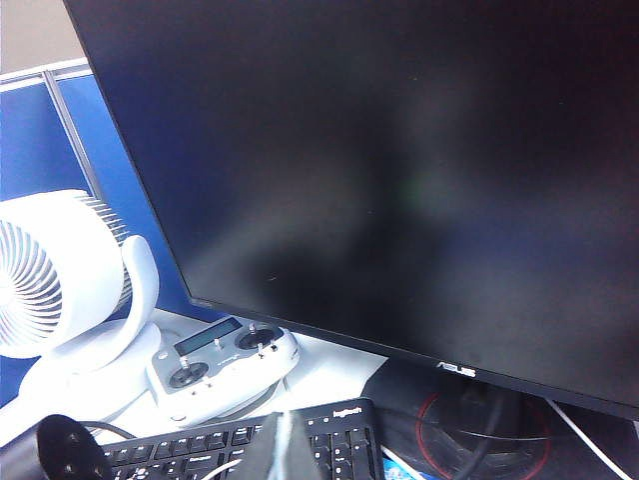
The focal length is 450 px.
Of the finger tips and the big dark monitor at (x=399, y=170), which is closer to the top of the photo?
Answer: The big dark monitor at (x=399, y=170)
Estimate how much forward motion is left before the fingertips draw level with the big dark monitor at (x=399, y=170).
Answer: Around 20.3 centimeters
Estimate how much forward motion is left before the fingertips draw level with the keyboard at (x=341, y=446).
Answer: Around 20.5 centimeters
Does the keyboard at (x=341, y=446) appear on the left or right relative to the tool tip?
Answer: Right
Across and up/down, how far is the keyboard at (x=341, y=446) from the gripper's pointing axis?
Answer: 2.1 centimeters to the right; 31.4 centimeters down
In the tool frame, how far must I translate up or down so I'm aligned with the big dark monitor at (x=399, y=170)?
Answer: 3.0 centimeters down
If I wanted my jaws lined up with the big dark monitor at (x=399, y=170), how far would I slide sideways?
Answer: 5.1 centimeters to the right
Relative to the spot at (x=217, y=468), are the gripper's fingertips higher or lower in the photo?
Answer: Higher
